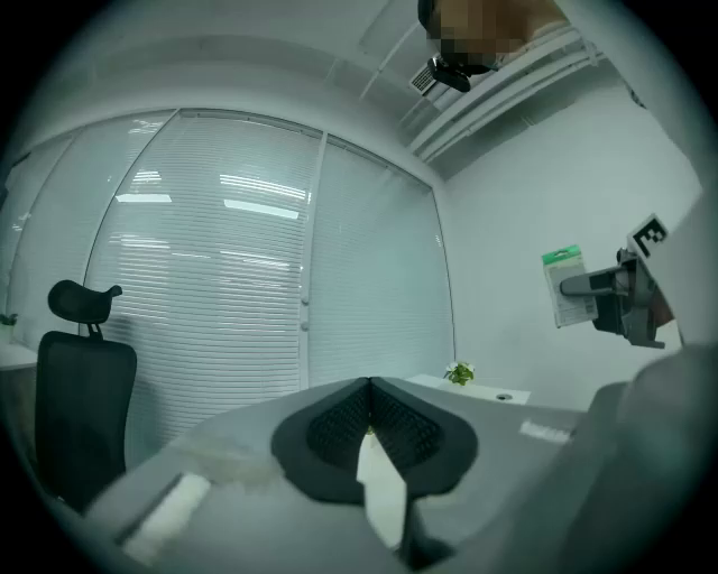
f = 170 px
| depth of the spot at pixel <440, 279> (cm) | 116.7 |
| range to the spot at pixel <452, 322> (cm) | 115.7 |
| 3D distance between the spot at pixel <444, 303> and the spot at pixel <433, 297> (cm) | 13.4 |
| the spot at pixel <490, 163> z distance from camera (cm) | 101.5 |
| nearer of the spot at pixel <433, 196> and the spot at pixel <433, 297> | spot at pixel <433, 297> |
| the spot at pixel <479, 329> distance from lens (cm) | 105.5 |
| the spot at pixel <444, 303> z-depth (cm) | 115.1 |
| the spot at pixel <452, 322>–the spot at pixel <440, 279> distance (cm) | 33.4 |
